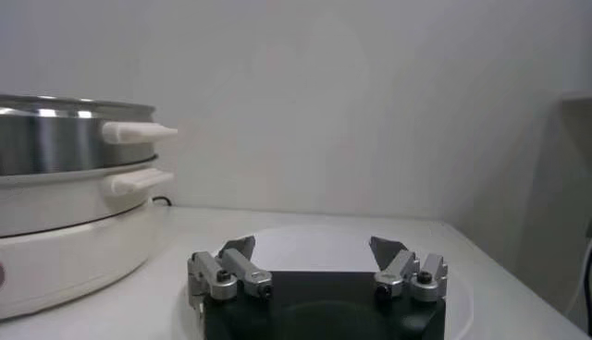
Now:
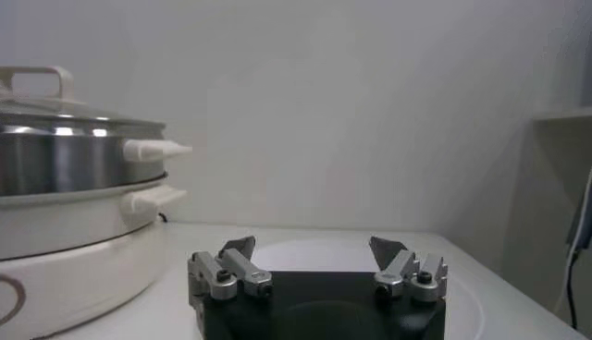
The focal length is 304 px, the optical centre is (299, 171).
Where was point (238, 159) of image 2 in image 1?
[239, 142]
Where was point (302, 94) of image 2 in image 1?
[304, 75]
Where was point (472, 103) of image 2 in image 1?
[487, 84]
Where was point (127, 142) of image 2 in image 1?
[105, 124]
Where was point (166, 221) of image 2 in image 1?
[169, 204]
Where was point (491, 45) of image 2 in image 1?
[512, 19]
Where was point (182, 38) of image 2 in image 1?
[182, 18]
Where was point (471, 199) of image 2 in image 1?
[483, 186]
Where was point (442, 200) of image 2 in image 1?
[451, 188]
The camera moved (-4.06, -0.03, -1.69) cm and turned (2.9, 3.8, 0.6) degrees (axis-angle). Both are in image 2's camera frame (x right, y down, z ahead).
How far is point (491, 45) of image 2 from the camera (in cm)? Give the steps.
Same point in image 1: (512, 19)
Lens distortion: small
Without the rotation = (512, 19) rotated by (-2.9, -3.8, -0.6) degrees = (477, 42)
Disparity in x = 477 − 491 = -14 px
Pixels from centre = 477 − 299 = 178 px
Depth = (focal length × move right − pixels from centre × move ahead) / disparity = (304 × (-4.06) − 178 × (-1.69)) / (-14) = (-1234.24 − (-300.82)) / (-14) = -933.42 / (-14) = 66.7 cm
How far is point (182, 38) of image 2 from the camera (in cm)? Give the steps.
Same point in image 1: (182, 18)
Lens distortion: small
Without the rotation = (182, 18) rotated by (-2.9, -3.8, -0.6) degrees = (160, 34)
Disparity in x = 160 − 182 = -22 px
Pixels from centre = 160 − 299 = -139 px
Depth = (focal length × move right − pixels from centre × move ahead) / disparity = (304 × (-4.06) − (-139) × (-1.69)) / (-22) = (-1234.24 − 234.91) / (-22) = -1469.15 / (-22) = 66.8 cm
